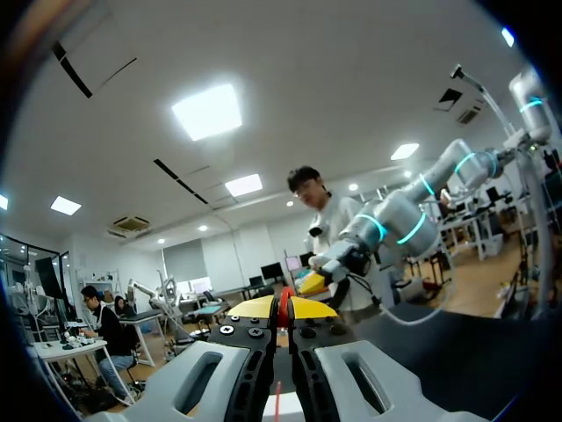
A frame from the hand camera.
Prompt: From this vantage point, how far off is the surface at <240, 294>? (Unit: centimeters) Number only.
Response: 467

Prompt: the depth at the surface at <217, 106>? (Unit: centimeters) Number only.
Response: 142

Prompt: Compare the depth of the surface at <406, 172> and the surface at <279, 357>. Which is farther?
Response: surface at <406, 172>

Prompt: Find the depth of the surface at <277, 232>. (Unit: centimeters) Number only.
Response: 518

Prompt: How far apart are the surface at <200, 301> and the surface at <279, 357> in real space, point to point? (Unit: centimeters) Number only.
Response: 490

